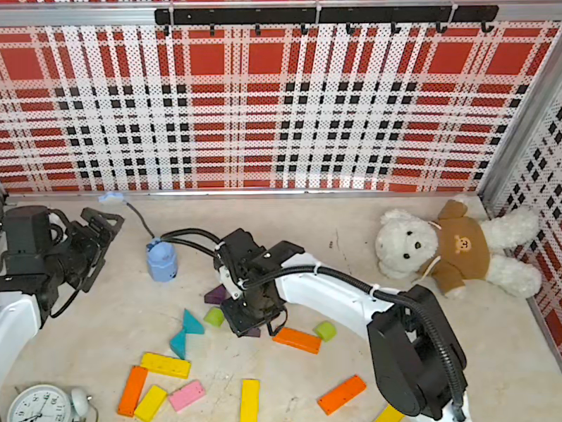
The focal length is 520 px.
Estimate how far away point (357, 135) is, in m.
1.18
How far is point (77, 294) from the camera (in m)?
0.79
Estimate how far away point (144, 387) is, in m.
0.93
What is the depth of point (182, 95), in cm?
108.0
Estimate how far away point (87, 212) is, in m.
0.81
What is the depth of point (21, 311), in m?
0.60
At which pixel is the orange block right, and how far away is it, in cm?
(334, 399), 90.8 cm
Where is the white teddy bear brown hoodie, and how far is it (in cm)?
(410, 247), 102.9 cm
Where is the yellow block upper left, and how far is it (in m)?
(175, 368), 0.942 m
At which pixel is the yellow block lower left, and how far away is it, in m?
(154, 398), 0.909 m
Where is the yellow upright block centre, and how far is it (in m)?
(250, 420), 0.882 m
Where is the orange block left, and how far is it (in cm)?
(136, 380), 93.5 cm
